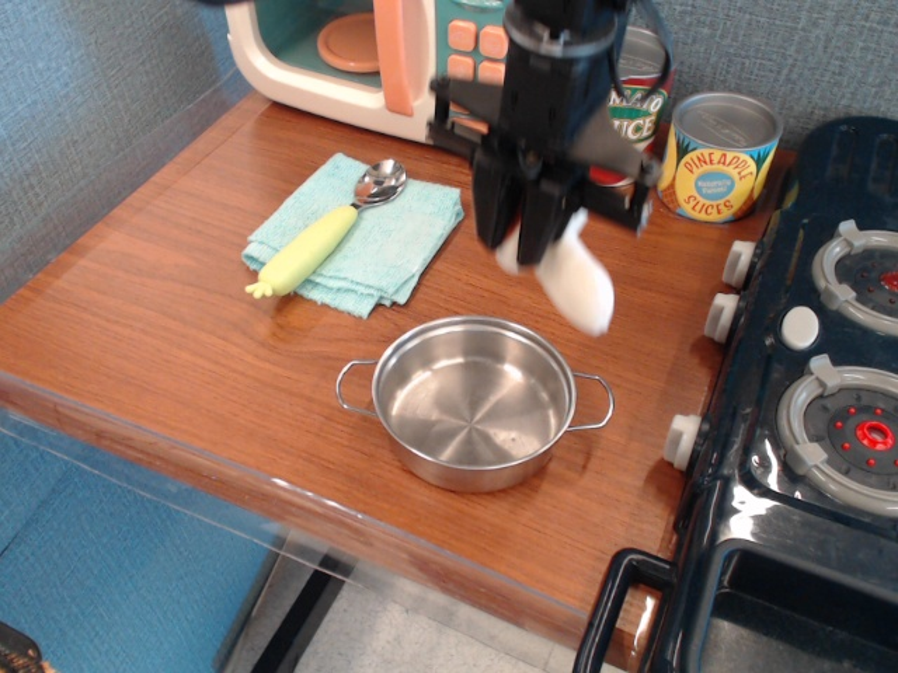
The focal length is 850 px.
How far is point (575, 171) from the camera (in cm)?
33.8
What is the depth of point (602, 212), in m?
0.344
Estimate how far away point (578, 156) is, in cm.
32.7
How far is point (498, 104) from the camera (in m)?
0.347
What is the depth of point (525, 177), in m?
0.355
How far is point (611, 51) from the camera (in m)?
0.326
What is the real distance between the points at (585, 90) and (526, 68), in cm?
2.5
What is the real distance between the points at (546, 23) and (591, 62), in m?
0.026
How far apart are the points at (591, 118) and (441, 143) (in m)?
0.066
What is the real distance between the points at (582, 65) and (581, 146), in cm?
3.5
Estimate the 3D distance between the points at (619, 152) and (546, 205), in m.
0.036
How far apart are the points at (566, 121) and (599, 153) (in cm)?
2.0
